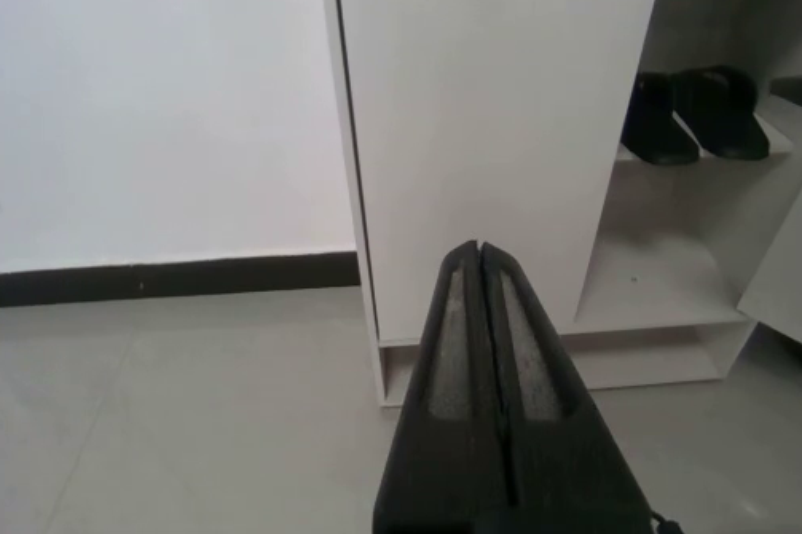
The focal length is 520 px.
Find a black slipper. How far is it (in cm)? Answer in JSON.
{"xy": [716, 90], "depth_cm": 53.7}
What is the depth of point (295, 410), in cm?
62.9
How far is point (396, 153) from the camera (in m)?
0.400
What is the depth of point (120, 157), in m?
0.621
